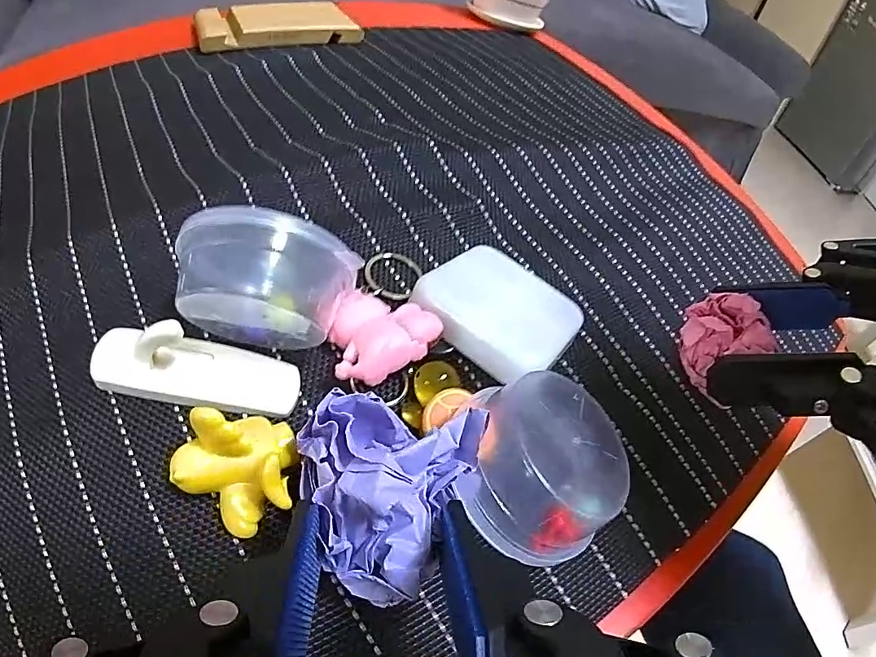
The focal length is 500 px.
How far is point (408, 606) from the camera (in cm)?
13.5
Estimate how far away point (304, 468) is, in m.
0.13
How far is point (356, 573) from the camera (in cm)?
11.2
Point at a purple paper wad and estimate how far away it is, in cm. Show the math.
Pixel: (380, 485)
Endpoints: (354, 594), (395, 414)
Apparent span = sqrt((395 - 354)^2 + (594 - 414)^2) = 185 px
Physical span ≈ 4.6 cm
Distance from the camera = focal length * physical span / apparent span = 500 * 4.6 / 185 = 12.4 cm
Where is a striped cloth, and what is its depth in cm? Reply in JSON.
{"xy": [28, 519], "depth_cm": 12.8}
